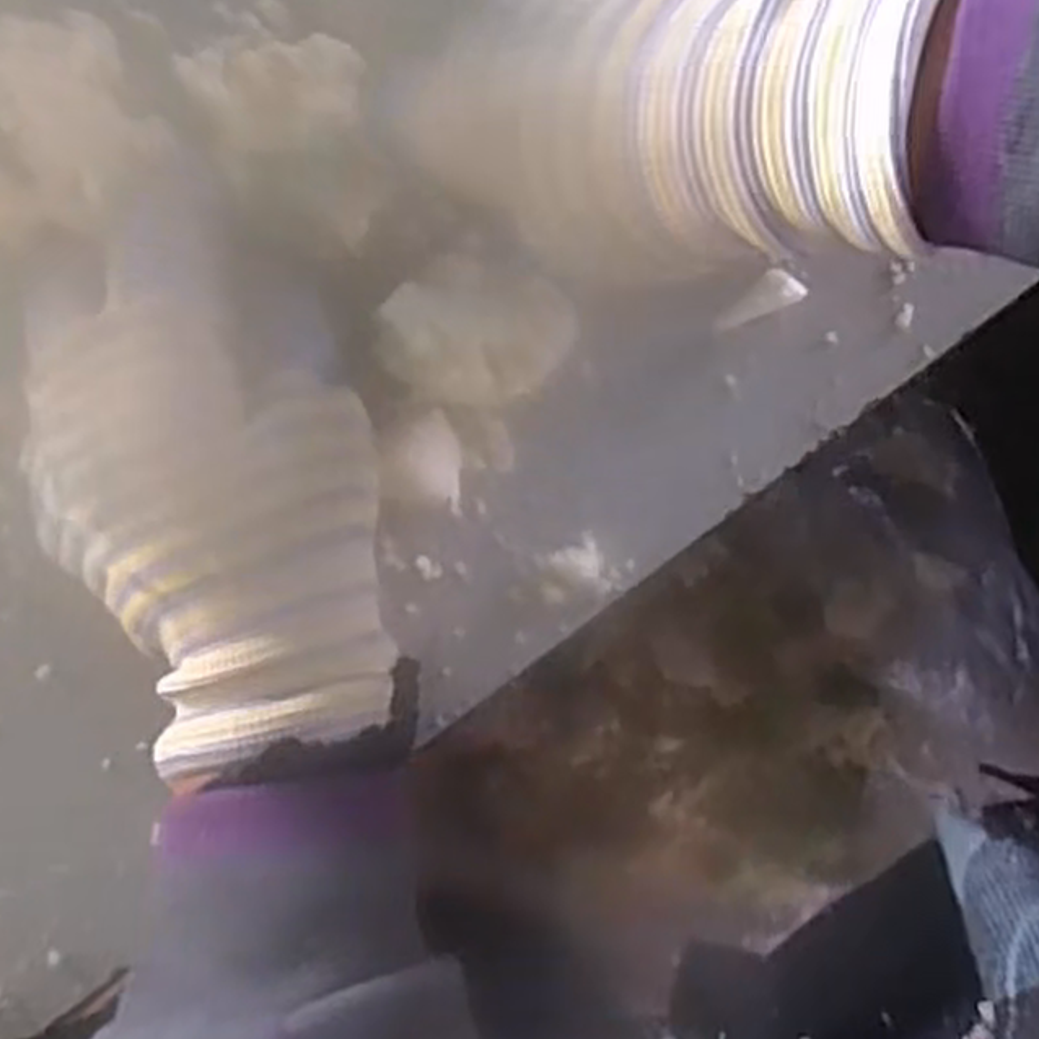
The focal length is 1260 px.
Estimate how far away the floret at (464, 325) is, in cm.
31.8
